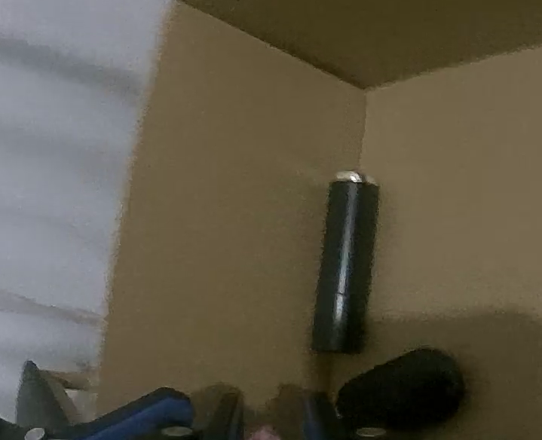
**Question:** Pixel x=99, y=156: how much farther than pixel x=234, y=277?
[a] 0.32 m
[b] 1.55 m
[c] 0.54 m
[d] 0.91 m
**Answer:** d

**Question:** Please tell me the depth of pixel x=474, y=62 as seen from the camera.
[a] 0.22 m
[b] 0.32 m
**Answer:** a

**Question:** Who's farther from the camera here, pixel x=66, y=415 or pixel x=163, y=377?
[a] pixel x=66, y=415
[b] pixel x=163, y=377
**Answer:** a

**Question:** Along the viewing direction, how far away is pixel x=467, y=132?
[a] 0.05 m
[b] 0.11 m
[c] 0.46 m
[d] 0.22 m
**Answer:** d

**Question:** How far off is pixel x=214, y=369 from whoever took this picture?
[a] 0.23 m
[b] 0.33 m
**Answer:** a

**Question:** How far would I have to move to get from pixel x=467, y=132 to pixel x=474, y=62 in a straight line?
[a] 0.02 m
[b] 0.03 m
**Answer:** b

